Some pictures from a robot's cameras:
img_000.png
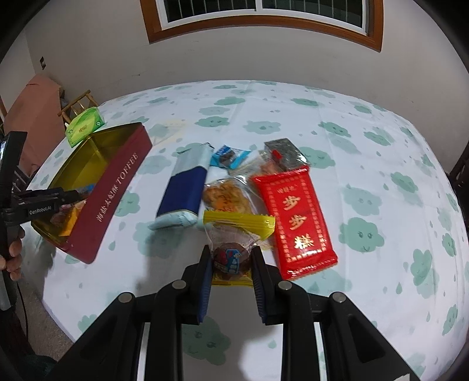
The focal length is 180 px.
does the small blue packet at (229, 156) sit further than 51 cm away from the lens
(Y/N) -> N
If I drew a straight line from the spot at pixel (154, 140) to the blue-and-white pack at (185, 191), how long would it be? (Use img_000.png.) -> 18.3 cm
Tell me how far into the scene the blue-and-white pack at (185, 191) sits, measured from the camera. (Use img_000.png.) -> 18.5 cm
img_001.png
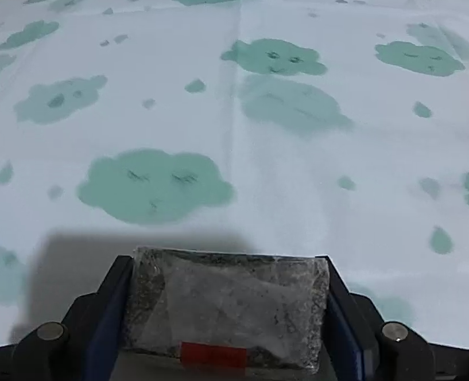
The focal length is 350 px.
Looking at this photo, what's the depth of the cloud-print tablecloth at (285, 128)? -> 17.4 cm
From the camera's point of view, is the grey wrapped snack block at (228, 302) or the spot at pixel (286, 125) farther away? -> the spot at pixel (286, 125)
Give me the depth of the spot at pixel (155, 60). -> 21.8 cm
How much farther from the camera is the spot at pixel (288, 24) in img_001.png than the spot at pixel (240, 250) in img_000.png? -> 14.2 cm
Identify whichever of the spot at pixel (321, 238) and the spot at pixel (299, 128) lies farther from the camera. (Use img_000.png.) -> the spot at pixel (299, 128)
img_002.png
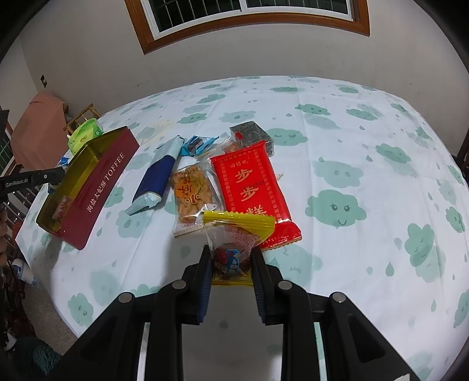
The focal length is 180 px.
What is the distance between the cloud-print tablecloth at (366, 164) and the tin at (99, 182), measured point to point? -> 38.1 cm
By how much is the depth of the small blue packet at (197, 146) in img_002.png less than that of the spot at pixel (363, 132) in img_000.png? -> 5.4 cm
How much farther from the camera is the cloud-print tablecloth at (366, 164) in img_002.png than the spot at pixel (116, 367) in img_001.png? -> 7.3 cm
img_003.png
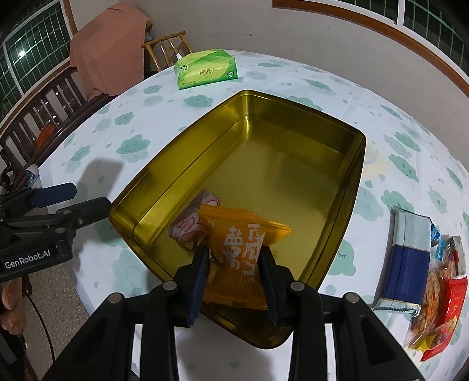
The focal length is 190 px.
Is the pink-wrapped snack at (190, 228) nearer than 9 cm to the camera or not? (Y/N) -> N
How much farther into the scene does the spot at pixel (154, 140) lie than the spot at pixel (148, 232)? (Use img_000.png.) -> 11.0 cm
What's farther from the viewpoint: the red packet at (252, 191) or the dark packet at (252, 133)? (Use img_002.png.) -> the dark packet
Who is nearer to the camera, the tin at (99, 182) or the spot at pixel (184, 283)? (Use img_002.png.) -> the spot at pixel (184, 283)
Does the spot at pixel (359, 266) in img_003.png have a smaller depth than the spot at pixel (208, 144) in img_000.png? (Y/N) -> Y
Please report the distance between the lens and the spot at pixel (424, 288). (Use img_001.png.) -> 12.0 cm
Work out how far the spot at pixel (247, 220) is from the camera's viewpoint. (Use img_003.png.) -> 11.0 cm
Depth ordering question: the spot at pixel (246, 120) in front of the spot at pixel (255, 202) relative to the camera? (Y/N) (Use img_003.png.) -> N
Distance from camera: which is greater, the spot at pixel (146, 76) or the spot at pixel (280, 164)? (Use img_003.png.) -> the spot at pixel (146, 76)
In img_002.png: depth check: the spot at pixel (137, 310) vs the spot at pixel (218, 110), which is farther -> the spot at pixel (218, 110)
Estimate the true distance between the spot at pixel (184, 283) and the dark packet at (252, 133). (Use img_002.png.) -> 18.8 cm
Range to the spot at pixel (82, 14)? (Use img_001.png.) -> 28.2 cm
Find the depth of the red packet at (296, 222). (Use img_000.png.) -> 15.6 cm
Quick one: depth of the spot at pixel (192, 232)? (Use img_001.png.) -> 14.0 cm
